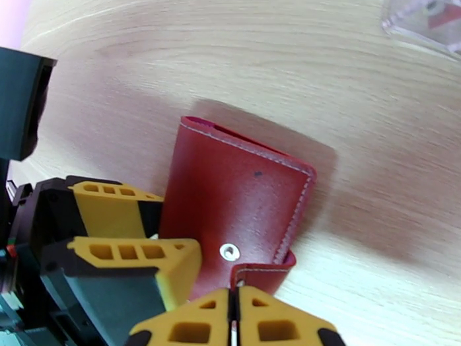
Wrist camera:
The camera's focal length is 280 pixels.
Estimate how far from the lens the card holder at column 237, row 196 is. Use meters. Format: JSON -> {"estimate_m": 0.124}
